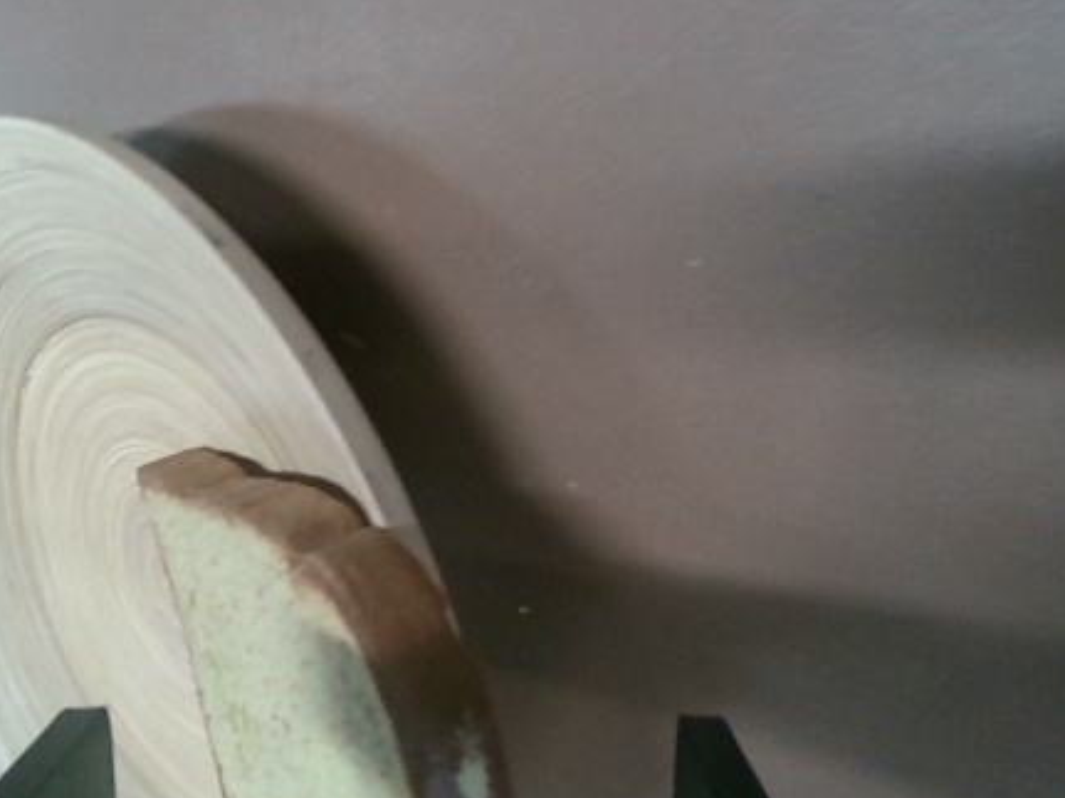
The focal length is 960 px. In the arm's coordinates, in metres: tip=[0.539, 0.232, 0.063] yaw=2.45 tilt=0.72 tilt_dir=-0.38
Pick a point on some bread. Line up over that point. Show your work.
Bread: at (352, 735)
Spot straight below the gripper: (402, 739)
Offset right in the picture ≈ -0.016 m
Offset up in the picture ≈ -0.008 m
Picture right, in the arm's axes = (cos(yaw), sin(yaw)) = (cos(2.45), sin(2.45)) = (-0.770, 0.638)
Picture up, in the arm's axes = (-sin(yaw), cos(yaw)) = (-0.638, -0.770)
Move = offset right * picture right + offset up * picture up = -0.016 * (-0.770, 0.638) + (-0.008) * (-0.638, -0.770) = (0.017, -0.004) m
Target = tip + move = (0.539, 0.232) + (0.017, -0.004) = (0.556, 0.228) m
Distance to move = sqrt(0.017^2 + (-0.004)^2) = 0.017 m
Lined up already (within 0.02 m)? 0.017 < 0.02, so yes
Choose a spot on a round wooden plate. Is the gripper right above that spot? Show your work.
Round wooden plate: at (77, 327)
Spot straight below the gripper: (402, 739)
Offset right in the picture ≈ -0.186 m
Offset up in the picture ≈ 0.034 m
Picture right, in the arm's axes = (cos(yaw), sin(yaw)) = (cos(2.45), sin(2.45)) = (-0.770, 0.638)
Picture up, in the arm's axes = (-sin(yaw), cos(yaw)) = (-0.638, -0.770)
Move = offset right * picture right + offset up * picture up = -0.186 * (-0.770, 0.638) + 0.034 * (-0.638, -0.770) = (0.122, -0.145) m
Target = tip + move = (0.539, 0.232) + (0.122, -0.145) = (0.661, 0.087) m
Distance to move = sqrt(0.122^2 + (-0.145)^2) = 0.189 m
Lined up (within 0.02 m)? 0.189 >= 0.02, so no
